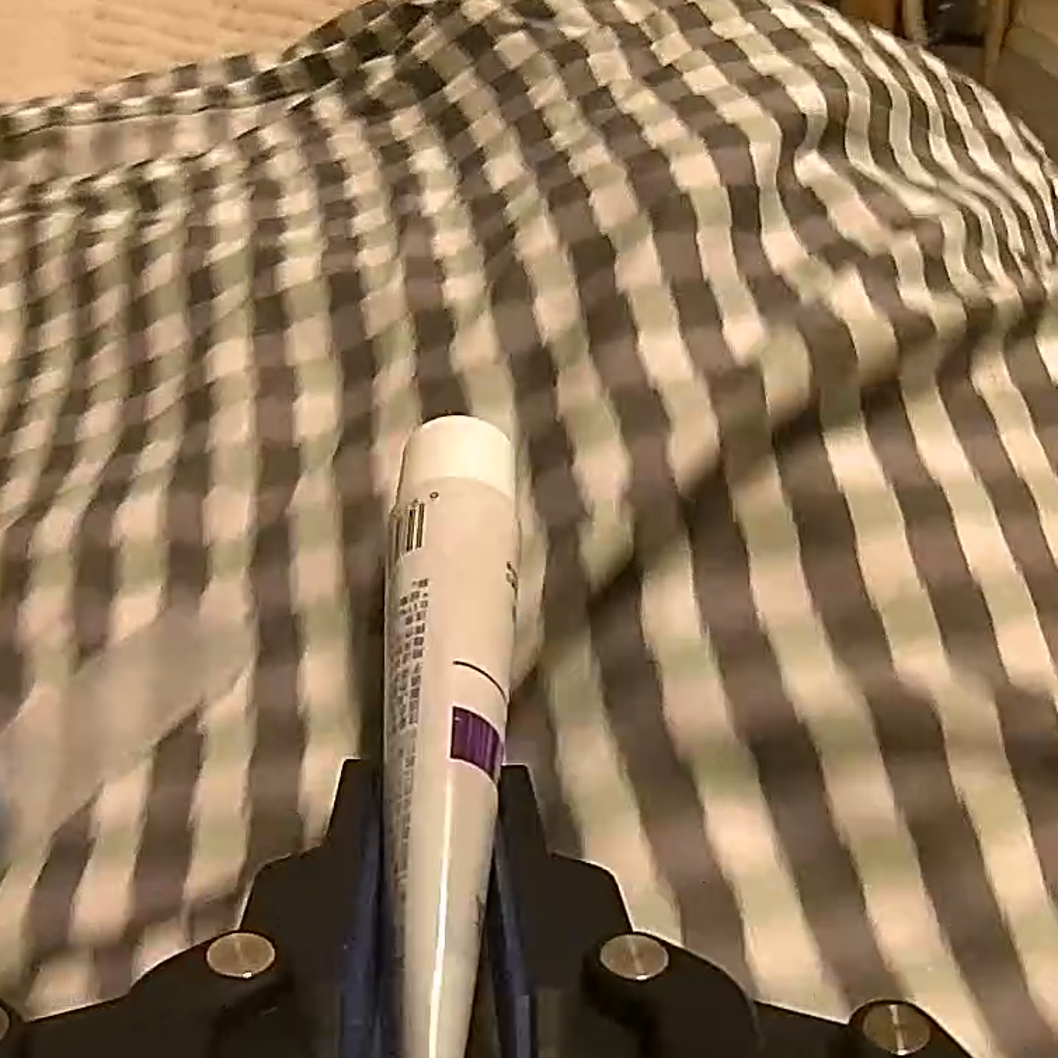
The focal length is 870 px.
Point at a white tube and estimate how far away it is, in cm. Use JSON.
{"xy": [452, 539], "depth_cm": 12.9}
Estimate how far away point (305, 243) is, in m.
0.203
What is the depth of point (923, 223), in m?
0.150
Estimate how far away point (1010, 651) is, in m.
0.112
